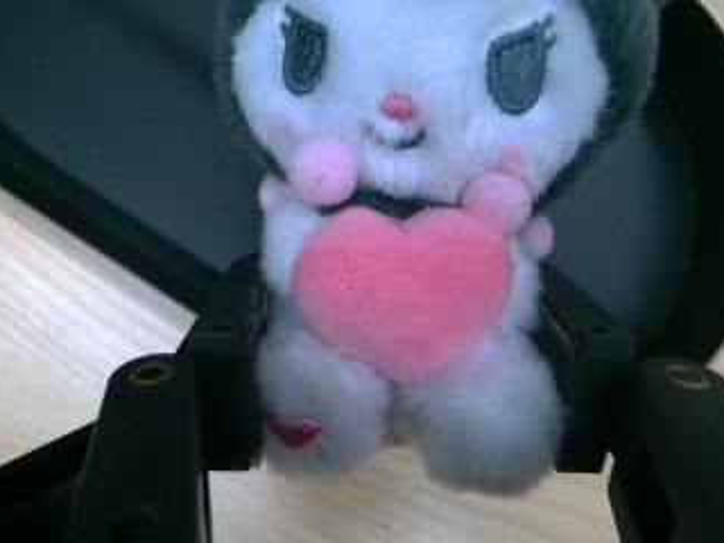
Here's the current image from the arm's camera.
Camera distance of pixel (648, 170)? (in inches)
approximately 6.8 inches

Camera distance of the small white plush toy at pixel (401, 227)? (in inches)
approximately 2.6 inches

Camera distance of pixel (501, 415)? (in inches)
approximately 2.6 inches

